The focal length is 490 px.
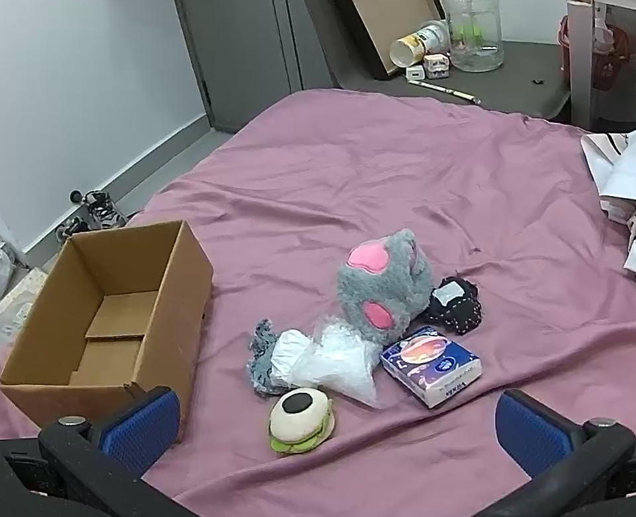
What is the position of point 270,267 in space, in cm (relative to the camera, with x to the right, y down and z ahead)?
(-5.3, 1.0, 54.2)

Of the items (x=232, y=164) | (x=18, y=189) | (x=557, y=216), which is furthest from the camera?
(x=18, y=189)

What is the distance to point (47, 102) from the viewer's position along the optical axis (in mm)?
1343

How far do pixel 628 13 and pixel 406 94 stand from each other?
52.7cm

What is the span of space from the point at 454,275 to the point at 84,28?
1476 millimetres

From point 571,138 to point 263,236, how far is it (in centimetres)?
43.6

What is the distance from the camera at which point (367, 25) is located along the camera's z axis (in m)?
0.91

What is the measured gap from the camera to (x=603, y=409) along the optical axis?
332 mm

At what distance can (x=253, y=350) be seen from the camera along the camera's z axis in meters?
0.45

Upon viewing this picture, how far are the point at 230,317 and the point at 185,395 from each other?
0.362 feet

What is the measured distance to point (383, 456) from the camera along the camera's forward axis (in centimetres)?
34.6

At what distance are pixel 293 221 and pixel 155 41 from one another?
1.36 m

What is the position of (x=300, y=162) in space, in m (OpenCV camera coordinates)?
(-0.025, -0.137, 0.692)

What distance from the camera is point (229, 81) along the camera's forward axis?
1.73 metres

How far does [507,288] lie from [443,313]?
7.1 cm

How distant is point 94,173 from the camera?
156.3 centimetres

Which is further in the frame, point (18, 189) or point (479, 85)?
point (18, 189)

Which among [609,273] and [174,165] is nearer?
[609,273]

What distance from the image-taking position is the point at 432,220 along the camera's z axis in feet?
1.80

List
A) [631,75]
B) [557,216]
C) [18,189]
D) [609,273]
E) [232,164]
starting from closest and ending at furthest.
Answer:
1. [609,273]
2. [557,216]
3. [232,164]
4. [631,75]
5. [18,189]

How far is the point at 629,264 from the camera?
0.41 m

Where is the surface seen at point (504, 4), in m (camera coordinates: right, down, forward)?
(0.446, -0.620, 1.025)

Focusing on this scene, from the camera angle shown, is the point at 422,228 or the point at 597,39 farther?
the point at 597,39
